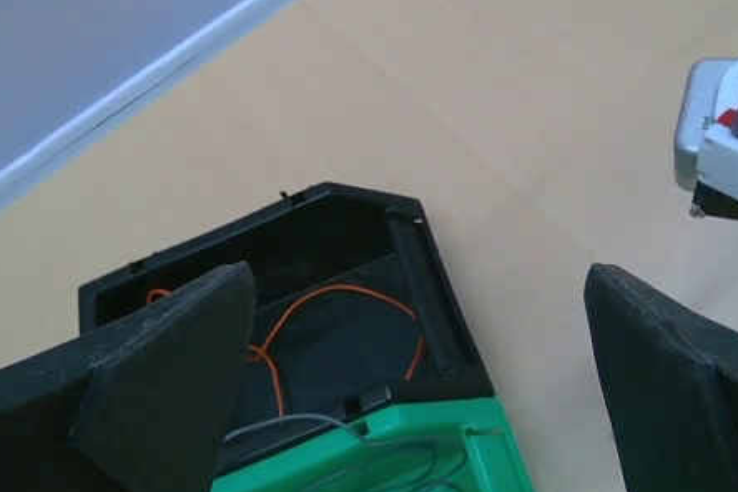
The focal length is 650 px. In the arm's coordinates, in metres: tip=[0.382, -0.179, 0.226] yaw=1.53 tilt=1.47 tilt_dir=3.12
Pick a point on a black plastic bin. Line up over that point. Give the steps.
Black plastic bin: at (344, 349)
Spot straight below the gripper: (512, 447)
Offset right in the picture ≈ -0.095 m
Offset up in the picture ≈ 0.064 m
Picture right, in the arm's axes = (cos(yaw), sin(yaw)) = (cos(1.53), sin(1.53)) = (0.041, 0.999)
Picture up, in the arm's axes = (-sin(yaw), cos(yaw)) = (-0.999, 0.041)
Move = offset right × picture right + offset up × picture up = -0.095 × (0.041, 0.999) + 0.064 × (-0.999, 0.041) = (-0.068, -0.092) m
New position = tip + move = (0.382, -0.179) + (-0.068, -0.092) = (0.314, -0.271) m
Length of the move = √((-0.068)² + (-0.092)²) = 0.114 m
Lined up to begin with (within 0.02 m)? 0.114 ≥ 0.02, so no
